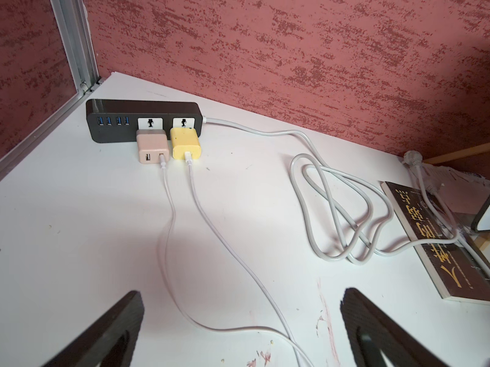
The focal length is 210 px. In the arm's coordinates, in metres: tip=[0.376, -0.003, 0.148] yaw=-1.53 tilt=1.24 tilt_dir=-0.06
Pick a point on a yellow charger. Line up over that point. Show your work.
Yellow charger: at (186, 144)
Where the gripper would land: (200, 344)
Offset right in the image ≈ -0.057 m
Offset up in the image ≈ 0.223 m
Image right, in the arm's axes = (cos(yaw), sin(yaw)) = (cos(-1.53), sin(-1.53)) = (0.041, -0.999)
Image up, in the arm's axes = (-sin(yaw), cos(yaw)) = (0.999, 0.041)
Move = offset right × image right + offset up × image up = -0.057 × (0.041, -0.999) + 0.223 × (0.999, 0.041) = (0.220, 0.066) m
New position = tip + move = (0.376, -0.003) + (0.220, 0.066) = (0.596, 0.063) m
Distance to move = √(0.220² + 0.066²) = 0.230 m
Already lined up (within 0.02 m)? 0.230 ≥ 0.02, so no
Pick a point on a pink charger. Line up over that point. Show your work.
Pink charger: at (153, 147)
Where the gripper would land: (200, 344)
Offset right in the image ≈ -0.098 m
Offset up in the image ≈ 0.202 m
Image right, in the arm's axes = (cos(yaw), sin(yaw)) = (cos(-1.53), sin(-1.53)) = (0.041, -0.999)
Image up, in the arm's axes = (-sin(yaw), cos(yaw)) = (0.999, 0.041)
Move = offset right × image right + offset up × image up = -0.098 × (0.041, -0.999) + 0.202 × (0.999, 0.041) = (0.198, 0.106) m
New position = tip + move = (0.376, -0.003) + (0.198, 0.106) = (0.574, 0.103) m
Distance to move = √(0.198² + 0.106²) = 0.225 m
Already lined up (within 0.02 m)? 0.225 ≥ 0.02, so no
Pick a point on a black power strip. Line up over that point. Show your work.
Black power strip: at (141, 117)
Where the gripper would land: (200, 344)
Offset right in the image ≈ -0.123 m
Offset up in the image ≈ 0.238 m
Image right, in the arm's axes = (cos(yaw), sin(yaw)) = (cos(-1.53), sin(-1.53)) = (0.041, -0.999)
Image up, in the arm's axes = (-sin(yaw), cos(yaw)) = (0.999, 0.041)
Move = offset right × image right + offset up × image up = -0.123 × (0.041, -0.999) + 0.238 × (0.999, 0.041) = (0.233, 0.133) m
New position = tip + move = (0.376, -0.003) + (0.233, 0.133) = (0.609, 0.130) m
Distance to move = √(0.233² + 0.133²) = 0.268 m
Already lined up (within 0.02 m)? 0.268 ≥ 0.02, so no
